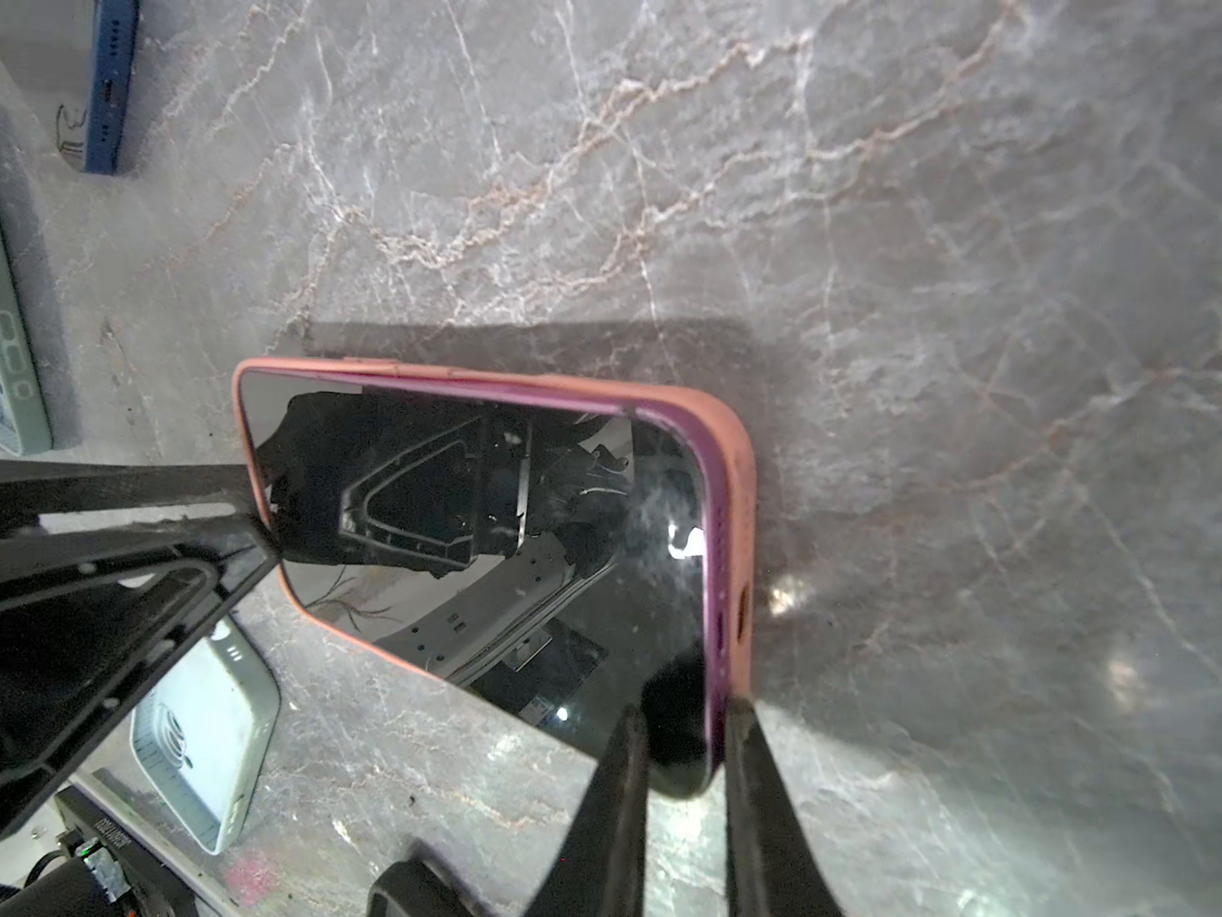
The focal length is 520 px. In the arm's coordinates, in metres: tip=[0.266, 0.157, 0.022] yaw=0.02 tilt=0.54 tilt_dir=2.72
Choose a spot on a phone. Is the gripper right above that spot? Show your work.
Phone: pixel (486, 539)
Spot straight below the gripper: (683, 726)
Offset right in the image ≈ -0.045 m
Offset up in the image ≈ 0.027 m
Image right, in the arm's axes = (cos(yaw), sin(yaw)) = (cos(0.02), sin(0.02)) = (1.000, 0.020)
Image up, in the arm's axes = (-sin(yaw), cos(yaw)) = (-0.020, 1.000)
Move = offset right · image right + offset up · image up = -0.045 · (1.000, 0.020) + 0.027 · (-0.020, 1.000) = (-0.046, 0.026) m
New position = tip + move = (0.266, 0.157) + (-0.046, 0.026) = (0.220, 0.183) m
Distance to move = √((-0.046)² + 0.026²) = 0.053 m
Lined up (within 0.02 m)? 0.053 ≥ 0.02, so no
